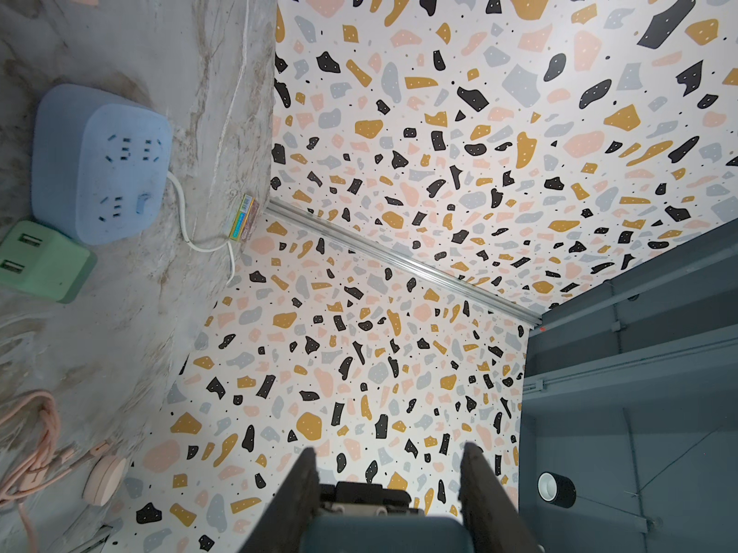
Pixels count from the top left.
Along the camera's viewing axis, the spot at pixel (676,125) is 51 centimetres out.
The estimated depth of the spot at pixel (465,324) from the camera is 100 centimetres.
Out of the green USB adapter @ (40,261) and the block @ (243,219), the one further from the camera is the block.
